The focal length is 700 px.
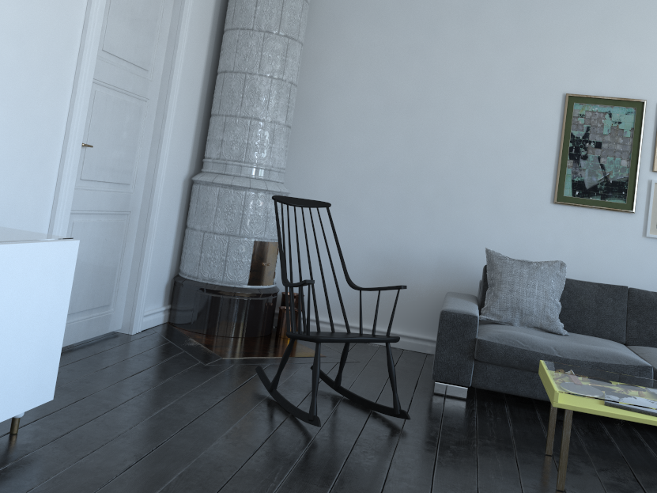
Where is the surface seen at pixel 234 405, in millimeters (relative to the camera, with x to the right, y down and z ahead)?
(-441, 737, 3433)

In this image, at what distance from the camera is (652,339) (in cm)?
453

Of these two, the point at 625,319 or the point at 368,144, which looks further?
the point at 368,144

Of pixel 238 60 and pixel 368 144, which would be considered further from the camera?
pixel 368 144

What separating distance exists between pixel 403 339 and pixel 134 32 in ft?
9.44

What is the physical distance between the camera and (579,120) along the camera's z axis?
498cm

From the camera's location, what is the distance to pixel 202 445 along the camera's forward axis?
2880mm

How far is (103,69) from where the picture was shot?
379 cm

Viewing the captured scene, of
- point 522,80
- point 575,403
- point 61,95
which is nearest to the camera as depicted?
point 575,403

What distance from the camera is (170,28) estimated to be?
14.6 ft

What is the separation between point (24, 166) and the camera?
322cm

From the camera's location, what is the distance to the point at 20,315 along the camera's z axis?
2491mm

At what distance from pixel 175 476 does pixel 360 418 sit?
1.17 meters

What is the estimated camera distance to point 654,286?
4.93 meters

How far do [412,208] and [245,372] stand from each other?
1898mm

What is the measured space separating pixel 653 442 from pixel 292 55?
3.30 meters

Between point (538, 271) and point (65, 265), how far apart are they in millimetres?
2986

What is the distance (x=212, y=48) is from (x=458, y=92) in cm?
188

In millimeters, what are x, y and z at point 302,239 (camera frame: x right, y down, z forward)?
(-201, -59, 5434)

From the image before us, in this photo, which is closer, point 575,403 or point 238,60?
point 575,403

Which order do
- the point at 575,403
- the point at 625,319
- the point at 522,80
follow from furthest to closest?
the point at 522,80
the point at 625,319
the point at 575,403

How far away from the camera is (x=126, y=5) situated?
3.89 meters

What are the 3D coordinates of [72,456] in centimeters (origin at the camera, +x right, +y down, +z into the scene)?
(-90, 73, 262)
